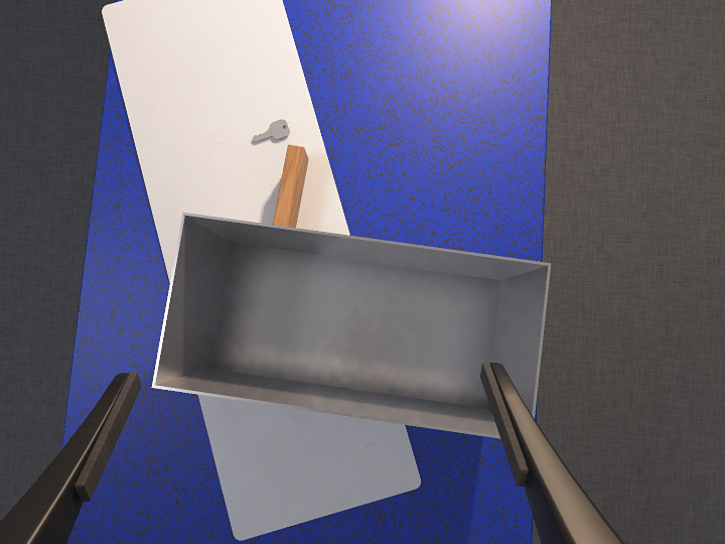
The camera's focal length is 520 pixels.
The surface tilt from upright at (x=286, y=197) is 90 deg.
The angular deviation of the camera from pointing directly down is 6 deg.
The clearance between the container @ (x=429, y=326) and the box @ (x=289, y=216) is 1.2 cm.
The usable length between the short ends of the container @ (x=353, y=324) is 29.6 cm.
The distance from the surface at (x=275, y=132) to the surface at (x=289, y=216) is 11.3 cm.
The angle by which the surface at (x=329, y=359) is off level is 0 deg.
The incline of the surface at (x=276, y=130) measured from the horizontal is 2 deg.
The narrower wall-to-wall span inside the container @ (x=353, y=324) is 13.8 cm.
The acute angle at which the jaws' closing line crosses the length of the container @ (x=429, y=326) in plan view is 9 deg.
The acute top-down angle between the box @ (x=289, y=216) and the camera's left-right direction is 80 deg.
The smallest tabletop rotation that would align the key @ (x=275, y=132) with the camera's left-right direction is 21 deg.
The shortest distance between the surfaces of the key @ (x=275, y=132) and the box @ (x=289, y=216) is 2.5 cm.
